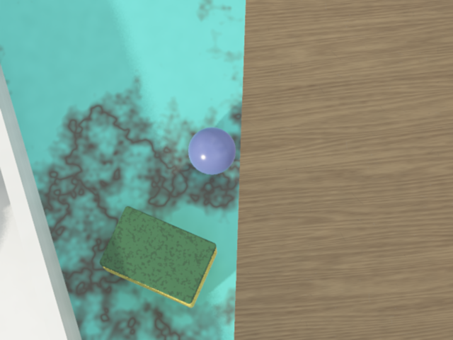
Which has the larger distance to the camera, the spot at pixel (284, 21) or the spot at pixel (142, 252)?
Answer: The spot at pixel (284, 21) lies farther out.
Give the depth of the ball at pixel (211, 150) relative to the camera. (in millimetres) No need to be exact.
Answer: Around 739 mm.
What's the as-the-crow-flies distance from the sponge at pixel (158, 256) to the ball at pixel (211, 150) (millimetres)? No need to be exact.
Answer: Roughly 104 mm.
